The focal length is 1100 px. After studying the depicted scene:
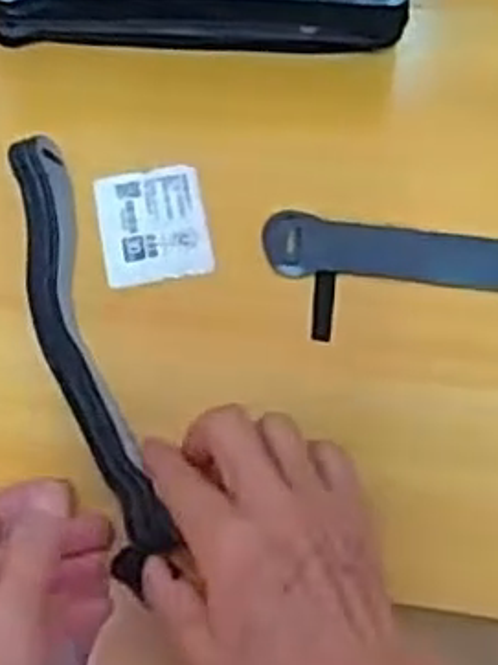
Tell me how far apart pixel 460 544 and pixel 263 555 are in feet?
0.854

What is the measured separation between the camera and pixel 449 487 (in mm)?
620

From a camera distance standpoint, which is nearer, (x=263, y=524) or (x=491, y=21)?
(x=263, y=524)

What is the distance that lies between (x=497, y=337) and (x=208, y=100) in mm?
261

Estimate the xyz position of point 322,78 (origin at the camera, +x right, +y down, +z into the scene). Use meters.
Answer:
(0.050, -0.173, 0.740)

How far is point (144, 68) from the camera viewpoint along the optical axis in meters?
0.724

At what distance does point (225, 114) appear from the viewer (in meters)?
0.738

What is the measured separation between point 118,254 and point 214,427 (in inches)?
4.69

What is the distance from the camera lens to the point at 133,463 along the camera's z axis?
443 millimetres

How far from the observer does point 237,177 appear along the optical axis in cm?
73.1

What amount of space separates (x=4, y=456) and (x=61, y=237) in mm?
101

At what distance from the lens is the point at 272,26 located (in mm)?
528

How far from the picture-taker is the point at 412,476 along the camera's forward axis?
0.619 m

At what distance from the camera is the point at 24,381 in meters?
0.503

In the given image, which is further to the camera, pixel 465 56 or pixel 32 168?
pixel 465 56

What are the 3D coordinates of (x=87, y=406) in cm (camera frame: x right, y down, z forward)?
(-6.6, 3.0, 44.7)

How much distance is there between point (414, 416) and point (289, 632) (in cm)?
25.4

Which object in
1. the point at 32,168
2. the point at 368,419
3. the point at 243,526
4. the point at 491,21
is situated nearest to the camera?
the point at 243,526

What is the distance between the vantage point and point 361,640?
38.8 cm

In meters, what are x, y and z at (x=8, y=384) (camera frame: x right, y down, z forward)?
(-0.110, 0.024, 0.500)

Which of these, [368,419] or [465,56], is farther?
[465,56]

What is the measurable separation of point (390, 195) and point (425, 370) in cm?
15.3

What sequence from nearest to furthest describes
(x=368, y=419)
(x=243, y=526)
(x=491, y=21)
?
1. (x=243, y=526)
2. (x=368, y=419)
3. (x=491, y=21)
